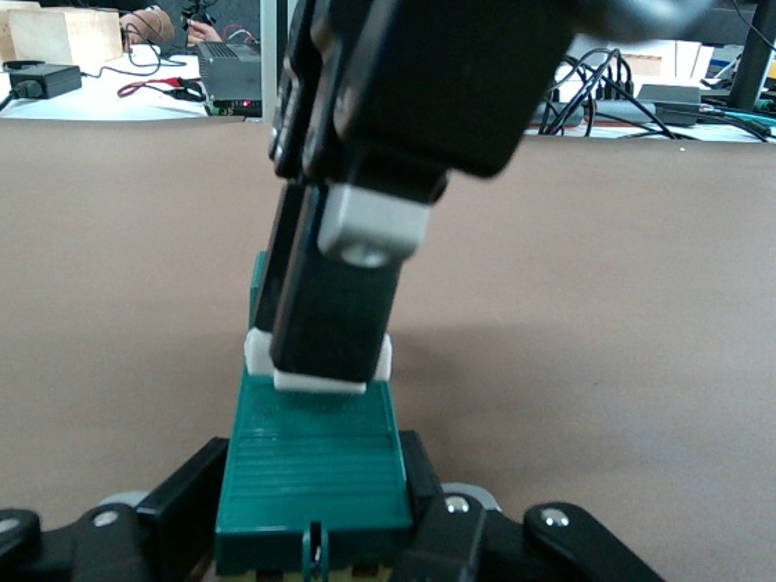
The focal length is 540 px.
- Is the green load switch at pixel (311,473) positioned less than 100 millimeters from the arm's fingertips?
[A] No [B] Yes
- B
